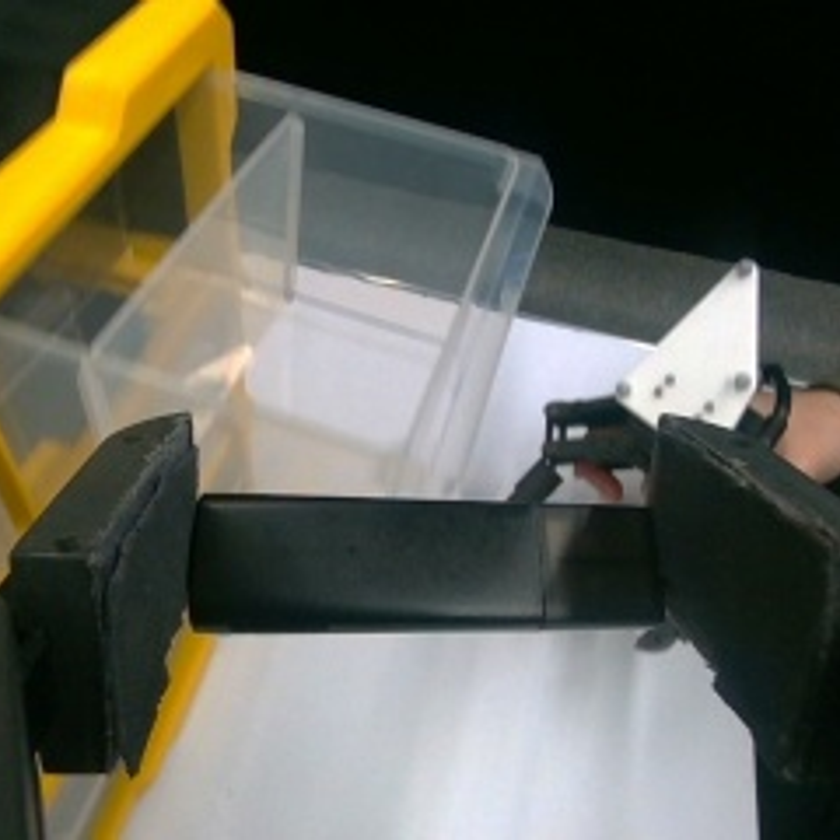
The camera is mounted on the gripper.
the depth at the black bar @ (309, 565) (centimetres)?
About 8 centimetres.
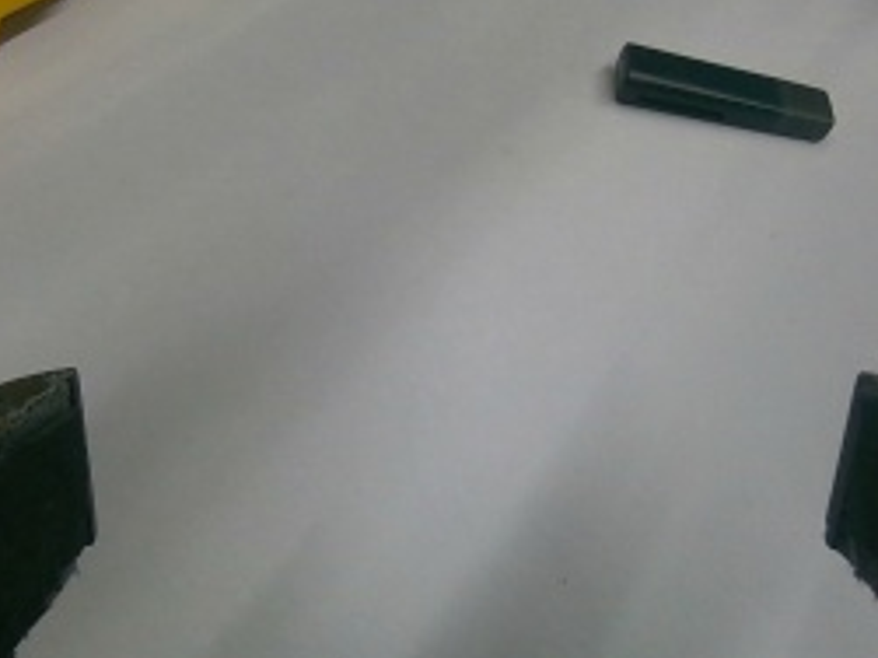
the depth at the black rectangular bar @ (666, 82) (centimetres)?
About 21 centimetres.
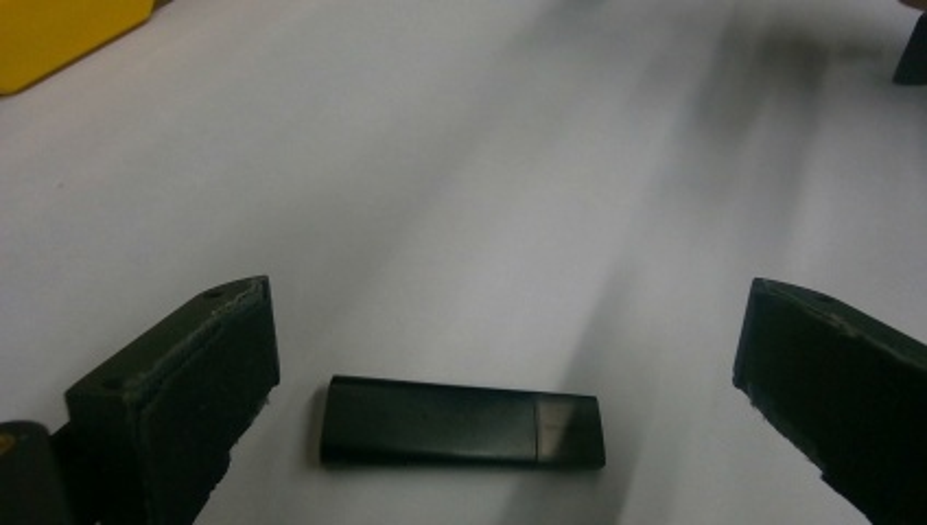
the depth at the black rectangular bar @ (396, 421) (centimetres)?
About 10 centimetres.
